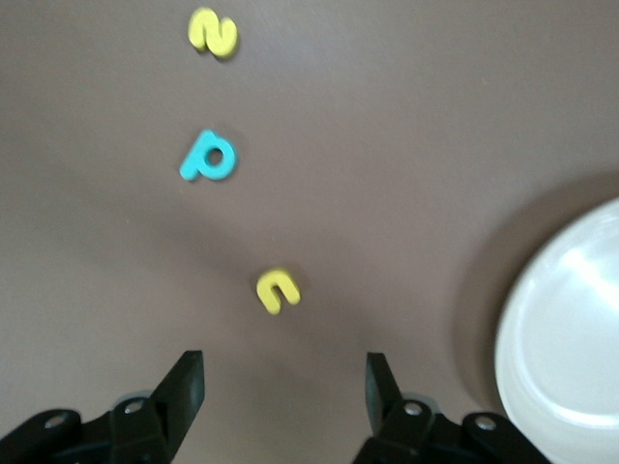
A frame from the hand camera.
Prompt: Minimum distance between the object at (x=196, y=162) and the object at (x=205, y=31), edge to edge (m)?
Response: About 0.039 meters.

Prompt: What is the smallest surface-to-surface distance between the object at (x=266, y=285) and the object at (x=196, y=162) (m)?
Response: About 0.063 meters.

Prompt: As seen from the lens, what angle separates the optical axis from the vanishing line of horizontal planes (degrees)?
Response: About 78 deg.

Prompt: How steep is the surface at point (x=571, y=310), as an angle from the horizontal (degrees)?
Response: About 2 deg.

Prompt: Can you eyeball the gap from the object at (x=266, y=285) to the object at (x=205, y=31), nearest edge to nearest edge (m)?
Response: About 0.125 meters.

